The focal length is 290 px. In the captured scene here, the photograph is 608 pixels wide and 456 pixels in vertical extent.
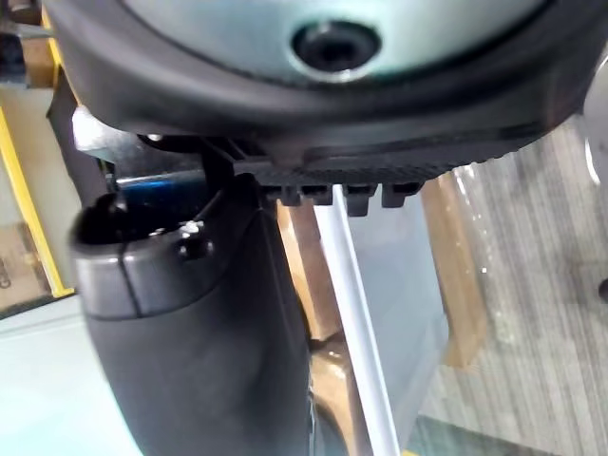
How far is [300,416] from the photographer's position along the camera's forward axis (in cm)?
8.1

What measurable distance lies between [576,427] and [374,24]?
1.142m

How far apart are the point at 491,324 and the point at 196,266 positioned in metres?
0.953

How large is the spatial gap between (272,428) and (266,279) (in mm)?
37

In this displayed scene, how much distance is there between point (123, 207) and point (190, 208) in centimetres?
1.4

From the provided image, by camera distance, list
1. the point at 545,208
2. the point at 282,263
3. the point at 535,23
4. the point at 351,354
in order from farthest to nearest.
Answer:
the point at 545,208, the point at 351,354, the point at 282,263, the point at 535,23

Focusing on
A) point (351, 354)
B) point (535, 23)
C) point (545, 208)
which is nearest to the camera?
point (535, 23)

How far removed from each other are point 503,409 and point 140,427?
1.141 m

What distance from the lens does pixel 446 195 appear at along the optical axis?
2.486 ft

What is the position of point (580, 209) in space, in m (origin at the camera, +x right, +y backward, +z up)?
(0.570, -0.595, 0.052)

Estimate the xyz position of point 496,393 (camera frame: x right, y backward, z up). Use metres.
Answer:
(0.566, -0.866, -0.484)

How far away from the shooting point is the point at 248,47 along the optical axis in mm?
43

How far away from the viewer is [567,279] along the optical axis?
65.4 centimetres

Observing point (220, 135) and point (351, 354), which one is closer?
point (220, 135)

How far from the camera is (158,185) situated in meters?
0.061

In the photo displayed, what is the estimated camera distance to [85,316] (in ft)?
0.173

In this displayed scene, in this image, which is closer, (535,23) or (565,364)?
(535,23)

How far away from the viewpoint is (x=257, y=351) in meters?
0.063

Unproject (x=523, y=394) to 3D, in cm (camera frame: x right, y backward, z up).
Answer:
(61.2, -81.3, -45.9)

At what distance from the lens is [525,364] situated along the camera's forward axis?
78.1 centimetres

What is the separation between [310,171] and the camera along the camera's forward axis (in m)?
0.075

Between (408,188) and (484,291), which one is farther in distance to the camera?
(484,291)

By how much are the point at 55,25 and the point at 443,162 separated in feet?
0.247
